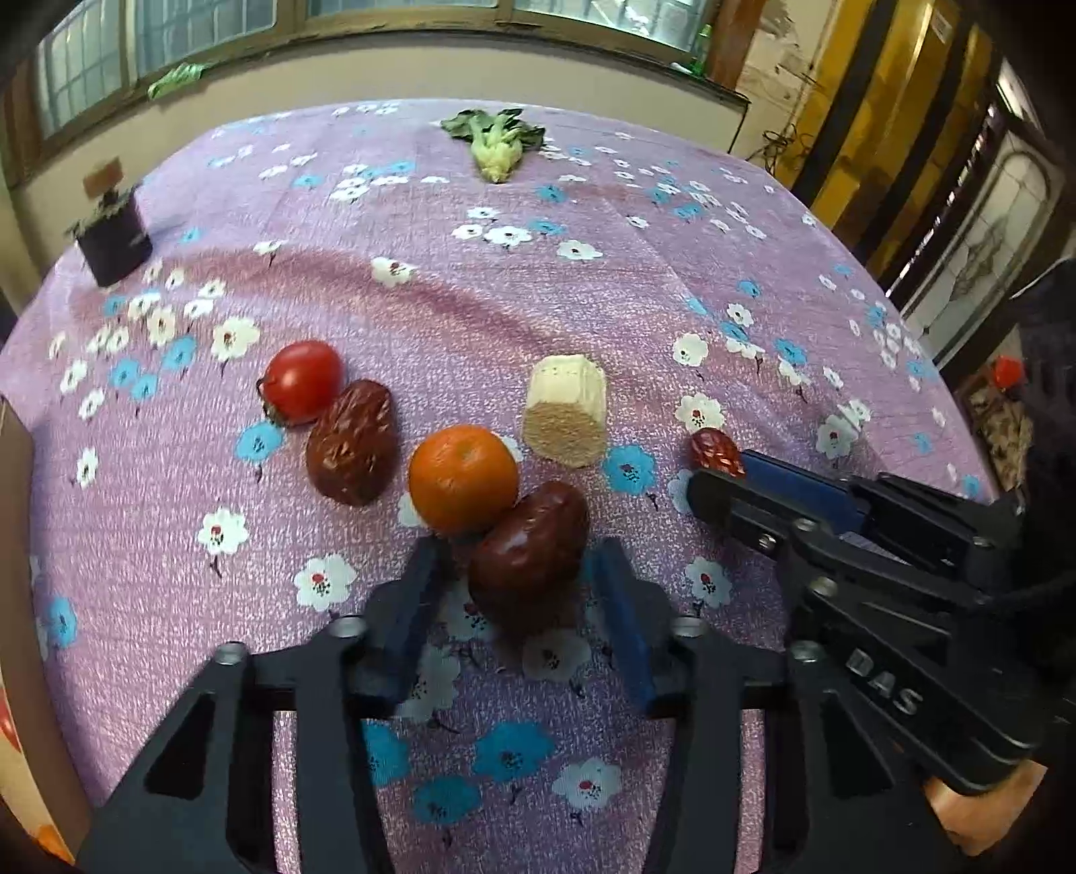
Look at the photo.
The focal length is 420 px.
How is the leafy green vegetable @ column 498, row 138 positioned relative to the camera? Give its x, y, z in inches, where the axes are x forward, y left, z up.
[11.1, 0.6, 10.0]

